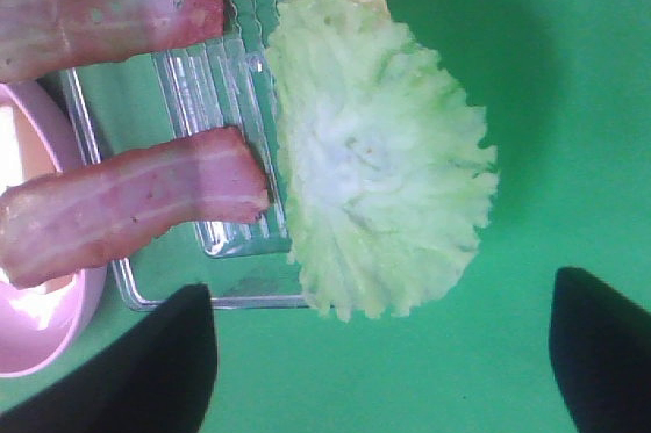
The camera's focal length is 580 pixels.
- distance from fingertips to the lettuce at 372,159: 9.0 cm
